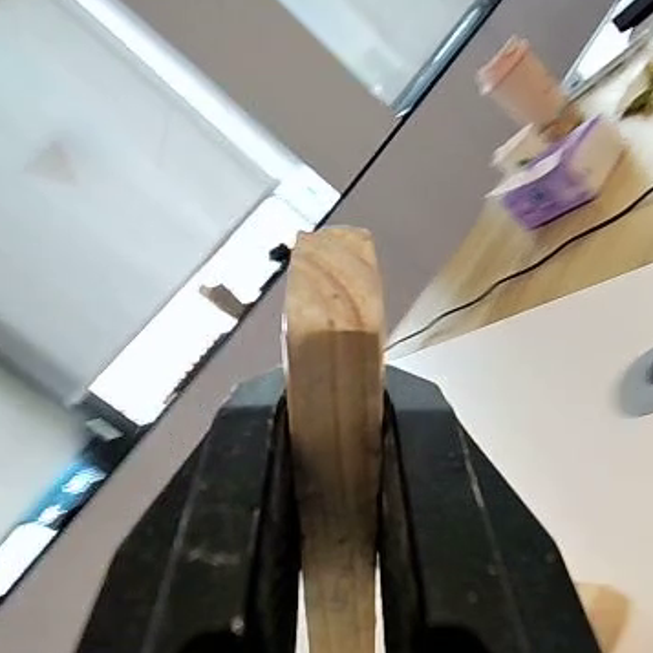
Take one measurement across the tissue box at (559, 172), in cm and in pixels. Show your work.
Real size ≈ 8.4 cm
Opposite edges: (545, 152), (581, 203)
Size in pixels = √((581 - 545)² + (203 - 152)²) = 62 px
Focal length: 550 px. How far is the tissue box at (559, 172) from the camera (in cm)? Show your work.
Distance from the camera = focal length × real size / size in pixels = 550 × 8.4 / 62 = 74.5 cm
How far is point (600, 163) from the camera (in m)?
0.689
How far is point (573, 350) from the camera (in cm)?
47.6
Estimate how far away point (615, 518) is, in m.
0.322
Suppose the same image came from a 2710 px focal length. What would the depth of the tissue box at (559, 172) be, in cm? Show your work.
Distance from the camera = focal length × real size / size in pixels = 2710 × 8.4 / 62 = 367.2 cm
